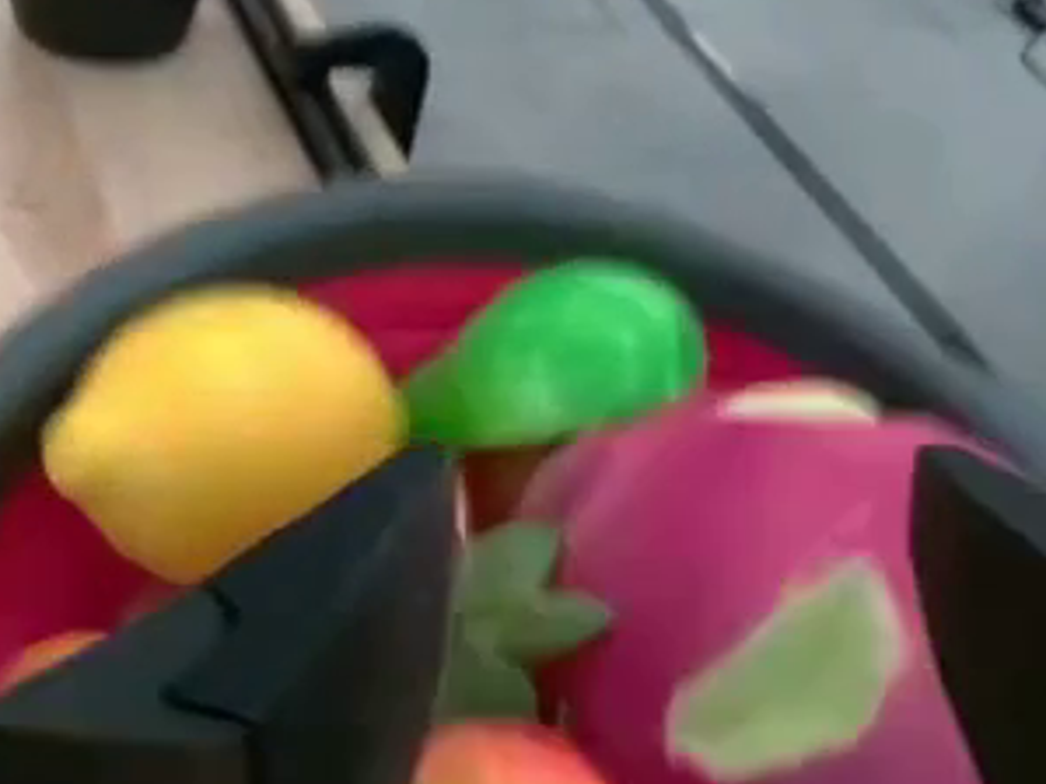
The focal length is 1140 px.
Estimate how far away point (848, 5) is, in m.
2.85
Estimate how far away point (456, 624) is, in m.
0.14
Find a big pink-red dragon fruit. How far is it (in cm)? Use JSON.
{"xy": [771, 624], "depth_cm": 12.9}
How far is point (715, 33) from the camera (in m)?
2.55
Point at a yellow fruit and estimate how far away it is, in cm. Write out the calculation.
Pixel: (218, 421)
Opposite edges: (83, 509), (349, 326)
Apparent span = sqrt((349 - 83)^2 + (509 - 326)^2) = 323 px
Real span: about 4.4 cm
Distance from the camera = focal length * real span / apparent span = 1140 * 4.4 / 323 = 15.5 cm
